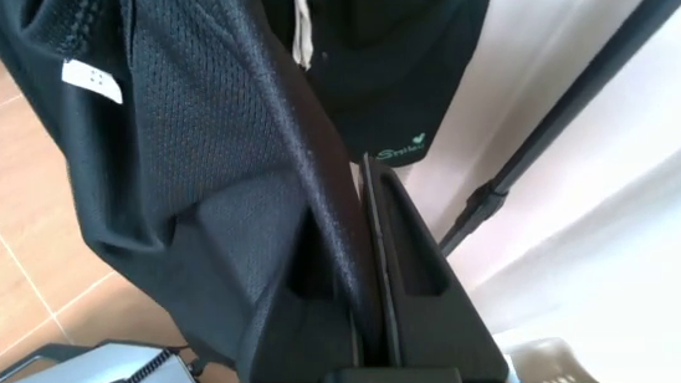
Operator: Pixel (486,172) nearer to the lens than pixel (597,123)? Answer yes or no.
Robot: No
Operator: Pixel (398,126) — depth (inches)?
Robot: Approx. 25.1in
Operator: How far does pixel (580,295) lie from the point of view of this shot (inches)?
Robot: Approx. 27.9in
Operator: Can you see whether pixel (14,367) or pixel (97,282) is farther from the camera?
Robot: Pixel (97,282)
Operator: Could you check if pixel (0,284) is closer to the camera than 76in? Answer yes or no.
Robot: Yes
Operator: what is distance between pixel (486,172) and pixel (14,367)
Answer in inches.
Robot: Approx. 40.8in
